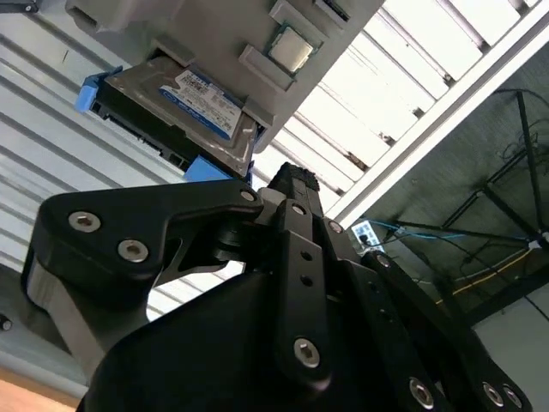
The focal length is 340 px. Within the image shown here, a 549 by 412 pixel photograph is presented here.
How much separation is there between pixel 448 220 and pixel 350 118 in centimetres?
110.6

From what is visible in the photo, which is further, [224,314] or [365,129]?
[365,129]

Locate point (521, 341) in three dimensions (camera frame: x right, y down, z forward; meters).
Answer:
(0.939, 0.517, 1.272)

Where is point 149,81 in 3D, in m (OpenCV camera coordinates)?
(-0.084, -0.083, 0.230)

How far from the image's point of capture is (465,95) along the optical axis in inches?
13.49

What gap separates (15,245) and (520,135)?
147.5cm

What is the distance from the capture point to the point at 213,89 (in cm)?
30.9

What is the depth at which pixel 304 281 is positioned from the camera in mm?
86

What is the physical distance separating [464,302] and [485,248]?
30.8 cm

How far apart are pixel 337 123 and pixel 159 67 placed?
0.186 m

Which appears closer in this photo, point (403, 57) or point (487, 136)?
point (403, 57)

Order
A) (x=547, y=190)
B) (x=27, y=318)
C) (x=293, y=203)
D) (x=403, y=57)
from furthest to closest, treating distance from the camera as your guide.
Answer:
1. (x=547, y=190)
2. (x=403, y=57)
3. (x=293, y=203)
4. (x=27, y=318)

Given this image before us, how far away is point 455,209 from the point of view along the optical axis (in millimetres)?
1364

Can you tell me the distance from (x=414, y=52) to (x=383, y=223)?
1.129 metres

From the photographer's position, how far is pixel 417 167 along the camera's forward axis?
1.285 meters

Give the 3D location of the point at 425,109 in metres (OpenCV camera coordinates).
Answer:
(0.159, -0.099, 0.351)

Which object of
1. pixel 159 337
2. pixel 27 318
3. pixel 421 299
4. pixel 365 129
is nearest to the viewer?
pixel 159 337

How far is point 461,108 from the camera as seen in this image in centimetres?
34.8

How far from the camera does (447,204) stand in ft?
4.449

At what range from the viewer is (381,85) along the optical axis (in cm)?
34.2

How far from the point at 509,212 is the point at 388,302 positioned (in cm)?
131.5

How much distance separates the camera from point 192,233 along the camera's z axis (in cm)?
9.7

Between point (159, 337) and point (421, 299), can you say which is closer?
point (159, 337)
